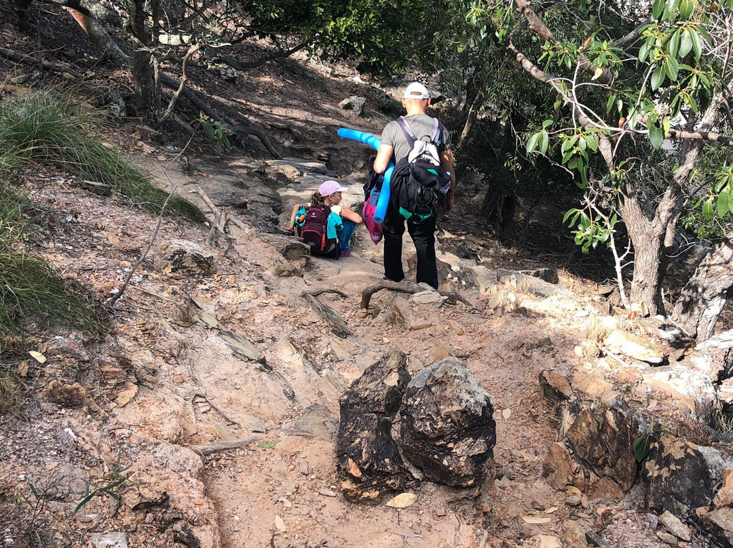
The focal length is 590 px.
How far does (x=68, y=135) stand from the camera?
5207 mm

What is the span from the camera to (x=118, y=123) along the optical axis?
7797 millimetres

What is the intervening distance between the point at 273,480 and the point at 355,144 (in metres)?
11.4

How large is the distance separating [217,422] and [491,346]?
7.54 feet

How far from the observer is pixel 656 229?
20.8 ft

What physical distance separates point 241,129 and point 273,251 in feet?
17.6

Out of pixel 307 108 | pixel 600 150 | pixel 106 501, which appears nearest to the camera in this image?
pixel 106 501

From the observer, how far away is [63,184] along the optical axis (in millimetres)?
4938

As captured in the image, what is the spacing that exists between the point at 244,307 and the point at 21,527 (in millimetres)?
2540

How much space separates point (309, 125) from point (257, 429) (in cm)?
1116

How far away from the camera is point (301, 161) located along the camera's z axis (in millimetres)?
10805

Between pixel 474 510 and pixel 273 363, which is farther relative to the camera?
pixel 273 363

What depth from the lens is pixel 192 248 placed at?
476cm

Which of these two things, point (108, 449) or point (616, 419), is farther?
point (616, 419)

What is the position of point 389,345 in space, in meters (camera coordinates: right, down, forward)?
(0.18, 0.57, 4.71)

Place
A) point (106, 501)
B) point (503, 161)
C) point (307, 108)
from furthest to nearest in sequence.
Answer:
point (307, 108)
point (503, 161)
point (106, 501)

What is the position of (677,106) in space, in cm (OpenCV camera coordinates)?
(185, -100, 348)

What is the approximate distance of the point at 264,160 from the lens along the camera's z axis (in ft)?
32.2

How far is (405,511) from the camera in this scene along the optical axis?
287 cm

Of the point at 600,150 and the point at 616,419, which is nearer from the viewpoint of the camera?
the point at 616,419

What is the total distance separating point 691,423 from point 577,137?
1878mm

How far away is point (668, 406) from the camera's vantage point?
376 centimetres

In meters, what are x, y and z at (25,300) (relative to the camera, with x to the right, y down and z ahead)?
(-1.79, 0.14, 3.08)
